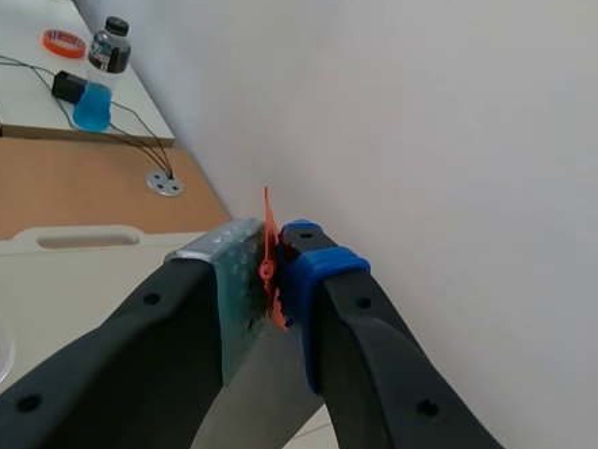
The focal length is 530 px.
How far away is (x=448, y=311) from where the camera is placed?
2.325 ft

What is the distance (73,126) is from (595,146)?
0.903 metres

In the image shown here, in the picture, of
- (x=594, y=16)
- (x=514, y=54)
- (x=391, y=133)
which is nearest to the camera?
(x=594, y=16)

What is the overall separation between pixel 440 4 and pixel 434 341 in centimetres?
45.6

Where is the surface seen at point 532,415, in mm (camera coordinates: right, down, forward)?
(284, 234, 626)

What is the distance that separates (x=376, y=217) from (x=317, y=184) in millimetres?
137

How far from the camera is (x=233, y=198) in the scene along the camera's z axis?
106.7cm

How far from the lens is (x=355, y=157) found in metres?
0.821

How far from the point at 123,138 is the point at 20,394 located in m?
1.095

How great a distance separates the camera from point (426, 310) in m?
0.736

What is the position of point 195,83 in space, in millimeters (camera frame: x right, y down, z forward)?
(-221, -303, 1147)

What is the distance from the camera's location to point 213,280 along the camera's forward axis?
0.104 meters

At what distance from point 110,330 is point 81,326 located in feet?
1.423

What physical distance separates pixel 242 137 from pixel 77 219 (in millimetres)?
337

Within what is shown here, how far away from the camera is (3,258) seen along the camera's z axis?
48.8 centimetres

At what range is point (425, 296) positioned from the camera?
2.416 feet

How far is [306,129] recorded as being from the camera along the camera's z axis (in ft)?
2.946

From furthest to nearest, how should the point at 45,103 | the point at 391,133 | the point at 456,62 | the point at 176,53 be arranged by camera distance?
1. the point at 176,53
2. the point at 45,103
3. the point at 391,133
4. the point at 456,62

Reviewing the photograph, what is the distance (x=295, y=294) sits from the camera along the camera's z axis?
0.370 ft

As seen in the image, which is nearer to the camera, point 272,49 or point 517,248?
point 517,248

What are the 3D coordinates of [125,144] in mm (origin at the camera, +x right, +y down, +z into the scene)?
(-351, -163, 1091)

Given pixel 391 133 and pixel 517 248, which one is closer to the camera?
pixel 517 248
